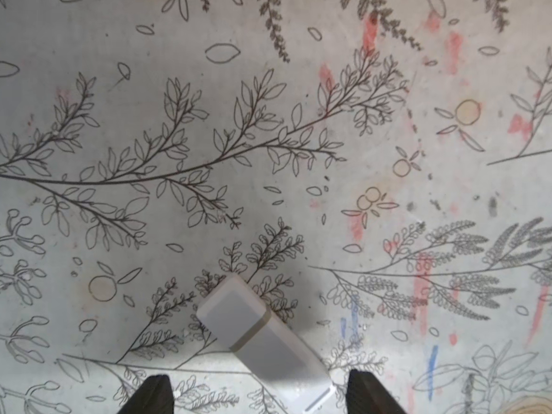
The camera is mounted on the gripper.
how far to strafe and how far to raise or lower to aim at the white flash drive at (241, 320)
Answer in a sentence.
To point right at the white flash drive at (241, 320), I need to shift 0.4 cm left and 1.0 cm up.
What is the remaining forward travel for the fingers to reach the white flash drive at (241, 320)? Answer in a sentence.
Looking down the gripper's axis, the fingertips are behind the white flash drive at (241, 320) by 1.4 cm.
